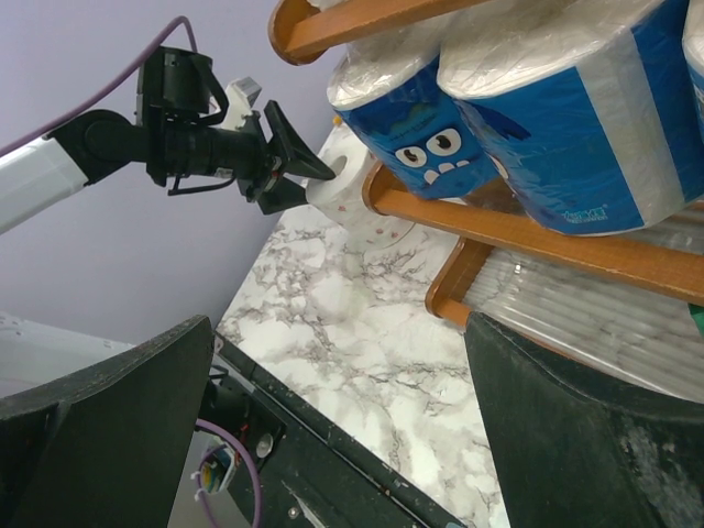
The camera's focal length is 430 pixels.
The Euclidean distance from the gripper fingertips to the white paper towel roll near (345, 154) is 43cm.
